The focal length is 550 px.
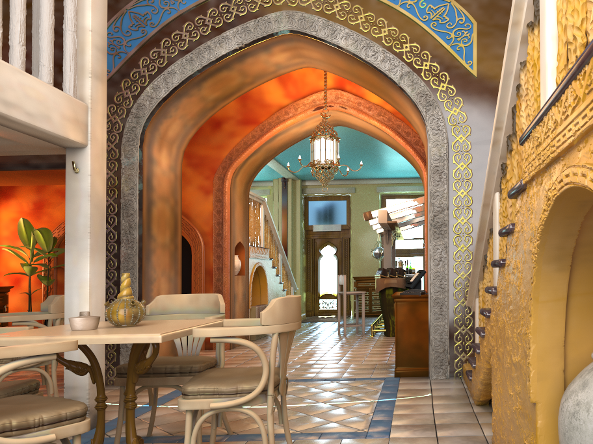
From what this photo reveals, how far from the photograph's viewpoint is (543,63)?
8.21ft

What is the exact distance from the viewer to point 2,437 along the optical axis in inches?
108

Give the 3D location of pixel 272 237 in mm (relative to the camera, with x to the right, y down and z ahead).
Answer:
(-537, 383, 13961)

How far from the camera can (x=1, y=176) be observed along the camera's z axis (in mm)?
8451

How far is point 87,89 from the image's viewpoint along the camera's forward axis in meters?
5.45

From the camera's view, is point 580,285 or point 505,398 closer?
point 580,285

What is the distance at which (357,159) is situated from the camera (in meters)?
15.1

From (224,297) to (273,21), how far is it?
5.09m

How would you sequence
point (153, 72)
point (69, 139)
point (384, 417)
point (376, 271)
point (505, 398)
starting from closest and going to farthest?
point (505, 398), point (384, 417), point (69, 139), point (153, 72), point (376, 271)

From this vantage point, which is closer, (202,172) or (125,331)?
(125,331)

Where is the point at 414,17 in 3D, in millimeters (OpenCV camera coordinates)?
(1439, -2572, 7028)

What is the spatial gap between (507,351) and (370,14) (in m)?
5.28

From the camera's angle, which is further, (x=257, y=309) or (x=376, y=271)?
(x=376, y=271)

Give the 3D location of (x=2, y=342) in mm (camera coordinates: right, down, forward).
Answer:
(-1530, 660, 3344)

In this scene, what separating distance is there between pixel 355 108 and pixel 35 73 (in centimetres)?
595

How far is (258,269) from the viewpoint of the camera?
12.7 m

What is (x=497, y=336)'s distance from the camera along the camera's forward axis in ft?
11.7

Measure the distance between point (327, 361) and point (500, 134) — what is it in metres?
5.47

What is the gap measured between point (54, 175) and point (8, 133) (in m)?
3.46

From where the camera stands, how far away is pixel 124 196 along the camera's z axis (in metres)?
7.51

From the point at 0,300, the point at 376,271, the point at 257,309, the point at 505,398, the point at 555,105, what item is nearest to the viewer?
the point at 555,105

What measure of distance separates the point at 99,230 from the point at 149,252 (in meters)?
2.24

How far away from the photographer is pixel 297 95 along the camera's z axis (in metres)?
10.5
